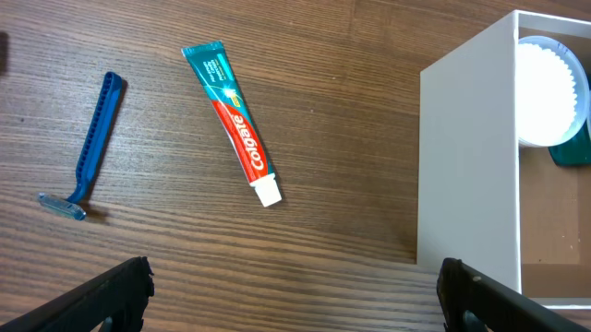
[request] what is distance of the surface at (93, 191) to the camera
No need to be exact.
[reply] 0.23 m
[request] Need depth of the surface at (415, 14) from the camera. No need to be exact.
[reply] 0.29 m
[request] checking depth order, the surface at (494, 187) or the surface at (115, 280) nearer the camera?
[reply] The surface at (115, 280)
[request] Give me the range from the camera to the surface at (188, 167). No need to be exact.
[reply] 0.25 m
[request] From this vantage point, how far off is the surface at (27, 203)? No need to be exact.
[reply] 0.22 m
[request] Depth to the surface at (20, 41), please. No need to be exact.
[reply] 0.23 m
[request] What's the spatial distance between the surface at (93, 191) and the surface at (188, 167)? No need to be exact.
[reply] 0.07 m
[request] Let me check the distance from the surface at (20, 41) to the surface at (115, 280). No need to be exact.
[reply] 0.26 m
